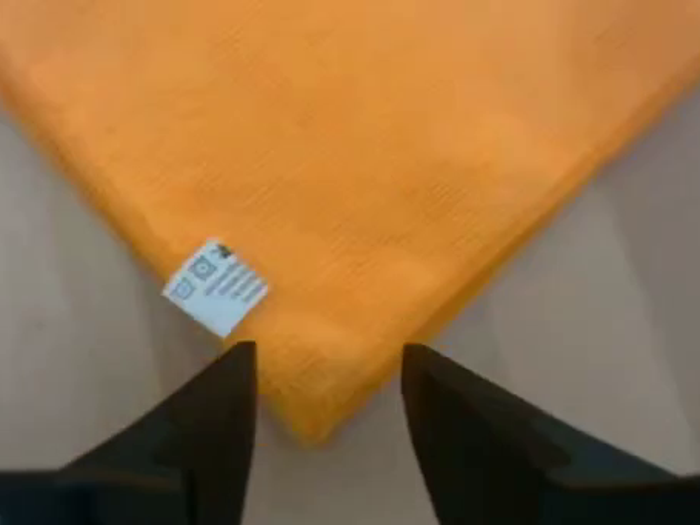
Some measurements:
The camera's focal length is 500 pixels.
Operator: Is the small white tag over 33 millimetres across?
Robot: No
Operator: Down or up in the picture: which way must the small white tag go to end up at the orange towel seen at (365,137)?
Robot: Up
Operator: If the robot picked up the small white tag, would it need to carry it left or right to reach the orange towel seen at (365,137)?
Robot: Right
